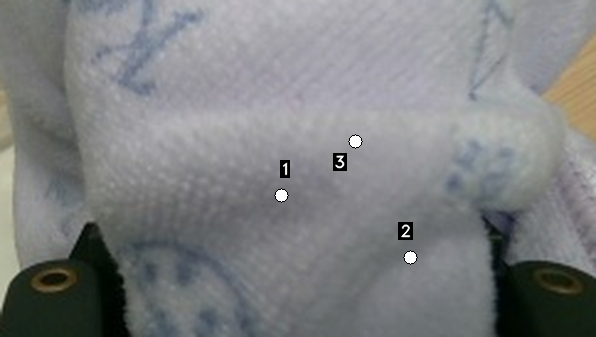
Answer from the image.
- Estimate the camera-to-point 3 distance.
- 6.3cm
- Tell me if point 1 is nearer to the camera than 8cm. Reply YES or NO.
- YES
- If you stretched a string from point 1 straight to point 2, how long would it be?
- 1.8cm
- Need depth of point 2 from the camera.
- 6.7cm
